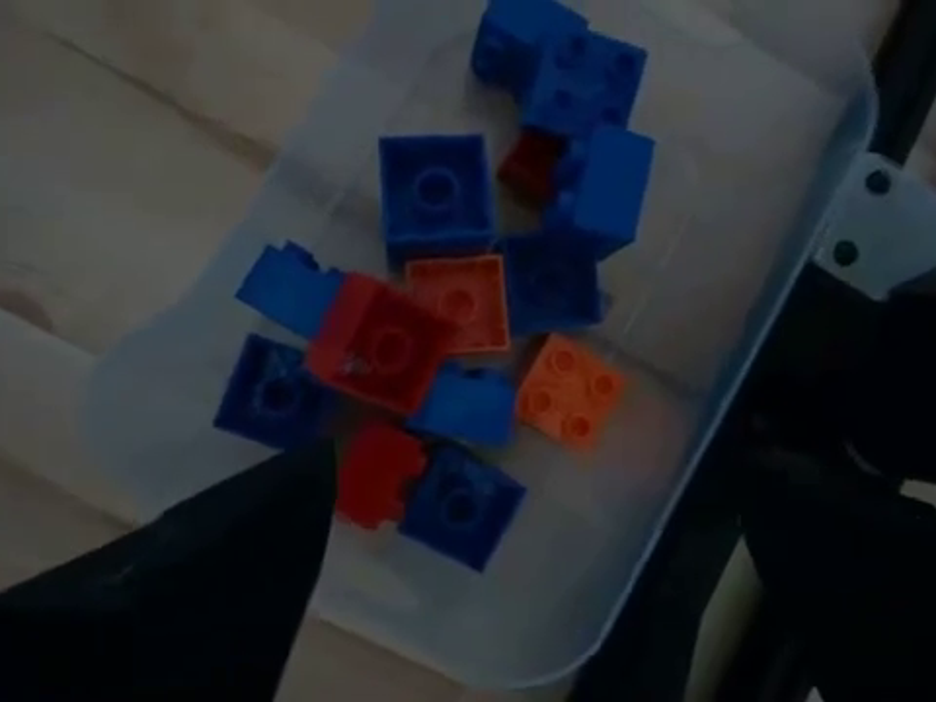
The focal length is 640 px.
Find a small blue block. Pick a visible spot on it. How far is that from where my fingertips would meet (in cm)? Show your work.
Where the fingertips would meet: pixel (542, 462), depth ≈ 10.9 cm
Small blue block: pixel (465, 500), depth ≈ 21.0 cm
Ahead = object depth − fingertip depth = 21.0 − 10.9 = 10.1 cm
Right of the fingertips ≈ -1.6 cm
Down from the fingertips ≈ 3.0 cm
Straight-line distance = √(ahead² + right² + down²) = √(10.1² + (-1.6)² + 3.0²) = 10.7 cm
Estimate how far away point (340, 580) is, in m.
0.23
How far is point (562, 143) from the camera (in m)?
0.20
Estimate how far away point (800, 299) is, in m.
0.21
